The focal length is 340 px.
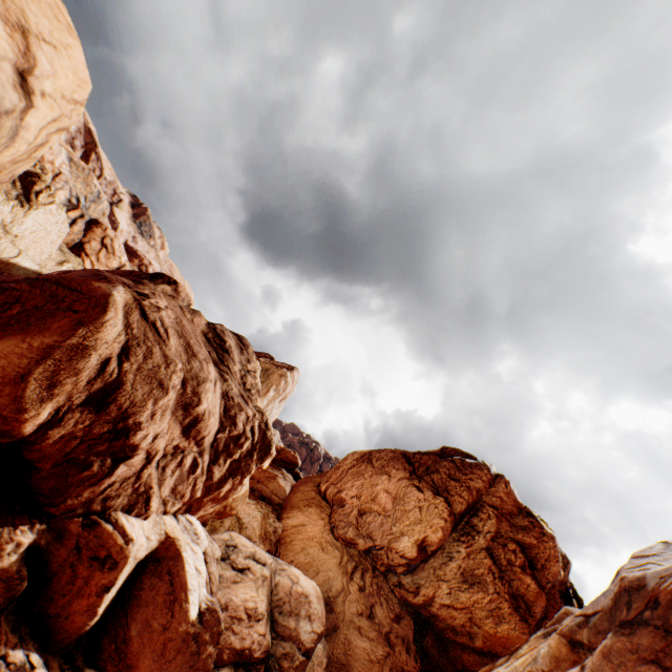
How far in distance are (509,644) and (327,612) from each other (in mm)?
14001

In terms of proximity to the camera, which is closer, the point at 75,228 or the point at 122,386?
the point at 122,386

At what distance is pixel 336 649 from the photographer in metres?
27.3

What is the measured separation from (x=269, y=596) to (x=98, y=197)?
50393 millimetres

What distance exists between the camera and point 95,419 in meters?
11.4

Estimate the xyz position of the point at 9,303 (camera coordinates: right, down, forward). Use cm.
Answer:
(-1129, -111, 1163)

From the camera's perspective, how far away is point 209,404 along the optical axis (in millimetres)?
16781

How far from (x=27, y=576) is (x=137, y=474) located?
388cm

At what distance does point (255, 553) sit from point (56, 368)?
20017 millimetres

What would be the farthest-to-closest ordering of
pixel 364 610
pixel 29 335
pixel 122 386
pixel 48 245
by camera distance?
1. pixel 364 610
2. pixel 48 245
3. pixel 122 386
4. pixel 29 335

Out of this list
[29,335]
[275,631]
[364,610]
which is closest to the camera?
[29,335]

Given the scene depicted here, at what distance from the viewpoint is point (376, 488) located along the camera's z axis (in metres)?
31.8

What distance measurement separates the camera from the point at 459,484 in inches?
1172

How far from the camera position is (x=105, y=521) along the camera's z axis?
465 inches

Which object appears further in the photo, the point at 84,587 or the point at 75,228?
the point at 75,228

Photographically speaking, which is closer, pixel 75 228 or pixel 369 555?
pixel 369 555

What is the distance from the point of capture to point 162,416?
45.5 feet

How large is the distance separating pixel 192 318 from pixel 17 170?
17.4 metres

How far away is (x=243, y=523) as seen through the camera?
30.0 metres

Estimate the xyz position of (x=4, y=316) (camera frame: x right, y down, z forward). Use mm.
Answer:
(-11238, -659, 11398)

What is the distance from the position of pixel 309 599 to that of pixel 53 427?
21.2 metres

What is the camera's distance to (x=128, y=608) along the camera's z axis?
1207cm

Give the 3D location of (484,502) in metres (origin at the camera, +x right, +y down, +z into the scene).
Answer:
(12.73, 14.26, 28.80)
